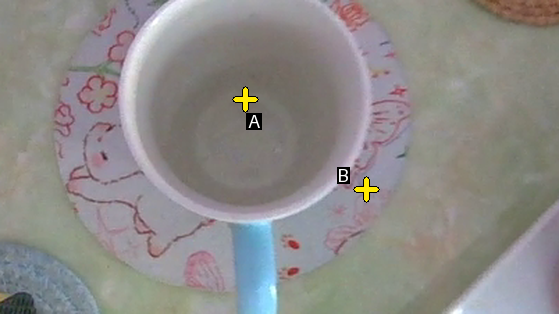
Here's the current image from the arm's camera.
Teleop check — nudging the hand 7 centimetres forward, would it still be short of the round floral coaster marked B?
yes

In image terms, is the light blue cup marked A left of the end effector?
yes

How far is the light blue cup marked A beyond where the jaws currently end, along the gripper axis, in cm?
18.5 centimetres

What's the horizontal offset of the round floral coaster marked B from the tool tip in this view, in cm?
right: 3.3 centimetres

